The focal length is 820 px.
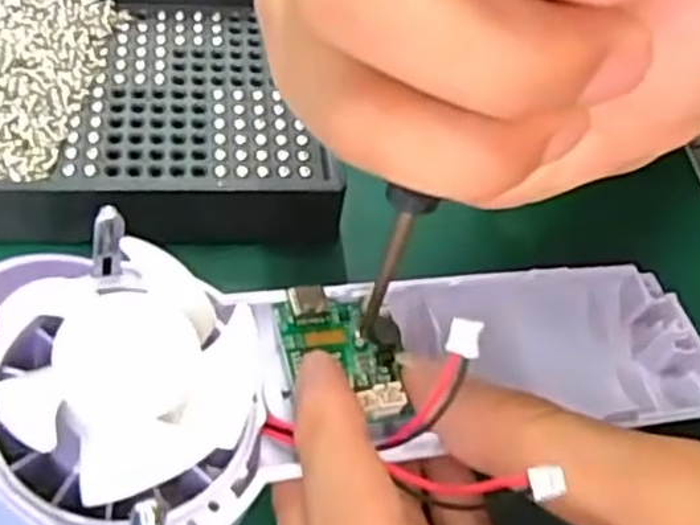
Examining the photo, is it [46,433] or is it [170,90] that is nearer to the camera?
[46,433]

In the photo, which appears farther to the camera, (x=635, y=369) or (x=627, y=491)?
(x=635, y=369)

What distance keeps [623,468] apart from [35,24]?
197 millimetres

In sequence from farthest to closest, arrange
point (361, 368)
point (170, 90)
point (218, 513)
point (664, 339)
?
point (170, 90), point (664, 339), point (361, 368), point (218, 513)

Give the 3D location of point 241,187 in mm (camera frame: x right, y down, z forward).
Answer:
(-28, -19, 209)

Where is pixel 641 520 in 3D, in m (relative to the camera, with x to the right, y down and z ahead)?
(0.047, 0.041, 0.141)

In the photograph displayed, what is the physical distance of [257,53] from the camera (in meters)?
0.252

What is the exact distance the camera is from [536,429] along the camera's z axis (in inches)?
6.28

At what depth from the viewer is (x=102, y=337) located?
15.1cm

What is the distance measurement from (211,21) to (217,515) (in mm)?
162

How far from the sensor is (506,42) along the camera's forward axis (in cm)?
10.6

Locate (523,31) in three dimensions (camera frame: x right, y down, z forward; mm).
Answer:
(22, -30, 106)

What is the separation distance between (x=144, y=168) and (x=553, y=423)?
125 mm

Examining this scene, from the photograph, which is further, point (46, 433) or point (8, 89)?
point (8, 89)

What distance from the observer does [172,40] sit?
249 millimetres

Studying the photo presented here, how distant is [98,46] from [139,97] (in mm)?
24

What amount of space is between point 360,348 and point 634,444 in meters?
0.060

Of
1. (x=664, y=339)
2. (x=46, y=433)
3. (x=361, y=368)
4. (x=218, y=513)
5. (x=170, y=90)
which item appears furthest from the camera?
(x=170, y=90)

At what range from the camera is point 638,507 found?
14.3cm

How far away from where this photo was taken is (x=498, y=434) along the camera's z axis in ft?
0.533

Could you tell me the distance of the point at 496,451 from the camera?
6.40 inches

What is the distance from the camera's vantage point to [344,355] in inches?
7.29

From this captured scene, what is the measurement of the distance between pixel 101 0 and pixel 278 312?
0.130 metres
